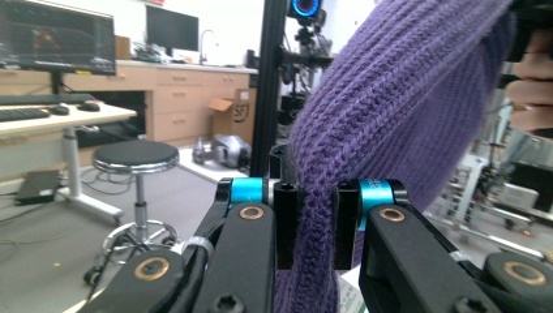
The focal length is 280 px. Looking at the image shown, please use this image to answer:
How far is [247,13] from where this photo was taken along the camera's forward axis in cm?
375.9

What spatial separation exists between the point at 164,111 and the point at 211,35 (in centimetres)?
127.3

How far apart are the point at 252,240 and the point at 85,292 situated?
4.767ft

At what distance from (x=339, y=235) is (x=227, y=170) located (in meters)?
2.428

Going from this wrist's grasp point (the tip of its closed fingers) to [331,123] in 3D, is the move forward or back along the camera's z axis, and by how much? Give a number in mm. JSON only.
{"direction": "back", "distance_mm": 27}

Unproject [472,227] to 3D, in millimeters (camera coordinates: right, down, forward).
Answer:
(1330, 485, 1905)

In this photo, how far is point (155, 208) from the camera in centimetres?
181.2

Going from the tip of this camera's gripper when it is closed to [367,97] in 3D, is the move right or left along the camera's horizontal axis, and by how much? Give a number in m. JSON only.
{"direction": "right", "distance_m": 0.017}

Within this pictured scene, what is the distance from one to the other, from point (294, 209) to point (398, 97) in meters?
0.047

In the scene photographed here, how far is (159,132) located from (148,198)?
1021 millimetres

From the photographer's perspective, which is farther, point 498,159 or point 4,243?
point 498,159

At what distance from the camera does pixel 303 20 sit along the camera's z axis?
3.711 feet

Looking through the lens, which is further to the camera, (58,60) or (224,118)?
(224,118)

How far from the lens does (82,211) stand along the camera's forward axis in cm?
169.2

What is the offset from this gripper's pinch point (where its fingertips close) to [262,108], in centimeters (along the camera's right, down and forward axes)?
(-7.8, -23.9, 127.2)

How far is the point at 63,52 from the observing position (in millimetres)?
1440

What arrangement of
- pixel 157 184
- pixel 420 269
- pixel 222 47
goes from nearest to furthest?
pixel 420 269 → pixel 157 184 → pixel 222 47

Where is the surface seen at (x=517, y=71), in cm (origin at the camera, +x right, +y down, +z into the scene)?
(18.3, -6.5, 21.4)

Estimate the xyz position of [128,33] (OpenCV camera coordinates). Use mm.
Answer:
(-1411, -1170, 2671)

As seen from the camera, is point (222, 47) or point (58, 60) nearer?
point (58, 60)

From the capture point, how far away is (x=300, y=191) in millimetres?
86

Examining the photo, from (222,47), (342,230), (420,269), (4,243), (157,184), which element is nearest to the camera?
(420,269)

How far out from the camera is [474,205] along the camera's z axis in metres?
2.094

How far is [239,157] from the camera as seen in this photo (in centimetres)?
242.2

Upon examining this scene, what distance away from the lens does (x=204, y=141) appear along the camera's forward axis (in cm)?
304.1

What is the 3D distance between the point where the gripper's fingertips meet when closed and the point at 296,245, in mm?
34

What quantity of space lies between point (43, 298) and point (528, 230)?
113.69 inches
